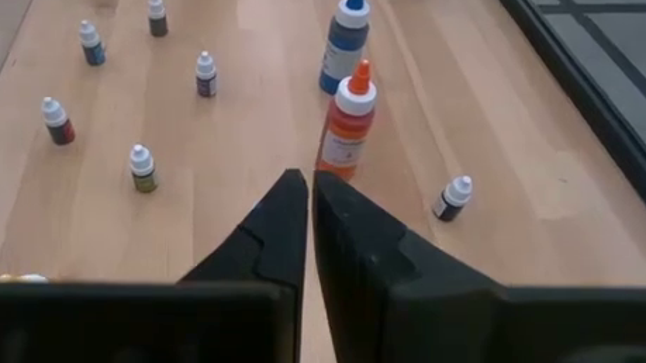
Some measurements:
Question: Which vertical line of a 3x3 composition grid lies farther from the tiny white-capped bottle near <453, 197>: left or right? Format: JSON
Answer: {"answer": "left"}

Question: Numbering the items starting from the image's right edge, which gets number 1, the small white-capped bottle near <141, 155> or the tiny white-capped bottle near <453, 197>? Format: JSON
Answer: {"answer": "the tiny white-capped bottle"}

Question: Would shoving the small white-capped bottle near <141, 155> leftward bring it closer to the middle of the picture? Format: JSON
Answer: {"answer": "no"}

